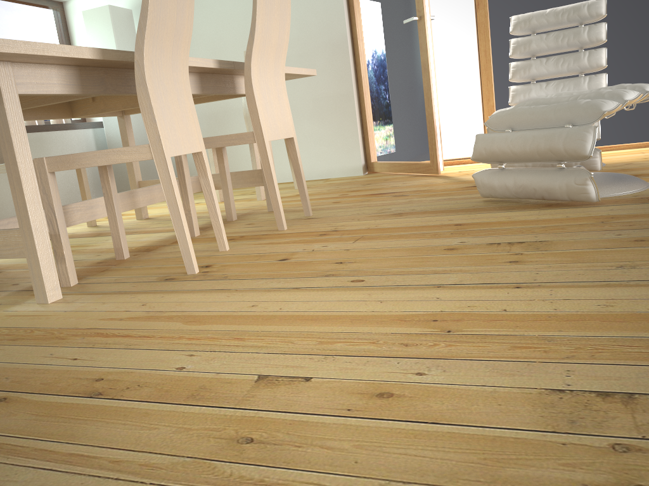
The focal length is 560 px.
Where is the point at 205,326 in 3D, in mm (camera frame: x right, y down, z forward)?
(-280, 236, 1315)

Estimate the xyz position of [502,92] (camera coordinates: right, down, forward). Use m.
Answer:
(1.29, -0.97, 4.07)

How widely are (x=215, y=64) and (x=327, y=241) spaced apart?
0.92 meters

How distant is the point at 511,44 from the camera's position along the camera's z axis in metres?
3.64

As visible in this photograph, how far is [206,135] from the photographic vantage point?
4.80 metres

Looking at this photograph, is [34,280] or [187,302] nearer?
[187,302]

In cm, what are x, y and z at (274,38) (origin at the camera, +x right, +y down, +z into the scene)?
(-22, -83, 247)

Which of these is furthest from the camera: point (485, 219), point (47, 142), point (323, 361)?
point (47, 142)

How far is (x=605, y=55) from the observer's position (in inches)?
132

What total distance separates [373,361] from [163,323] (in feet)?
2.00

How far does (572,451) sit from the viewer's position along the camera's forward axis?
69 cm

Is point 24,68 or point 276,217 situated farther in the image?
point 276,217

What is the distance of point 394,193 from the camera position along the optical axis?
10.3 feet

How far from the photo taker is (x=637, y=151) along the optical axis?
12.0ft

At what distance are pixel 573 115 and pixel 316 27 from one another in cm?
257

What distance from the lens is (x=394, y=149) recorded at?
411 cm

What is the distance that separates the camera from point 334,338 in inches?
45.0

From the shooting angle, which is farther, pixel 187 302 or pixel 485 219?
pixel 485 219

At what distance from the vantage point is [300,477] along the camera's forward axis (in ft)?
2.31

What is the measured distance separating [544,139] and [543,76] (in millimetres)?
1565

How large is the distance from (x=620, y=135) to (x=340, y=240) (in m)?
2.76

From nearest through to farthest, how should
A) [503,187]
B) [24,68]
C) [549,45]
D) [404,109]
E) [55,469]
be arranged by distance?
[55,469] → [24,68] → [503,187] → [549,45] → [404,109]

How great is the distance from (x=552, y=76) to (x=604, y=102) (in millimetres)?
1516
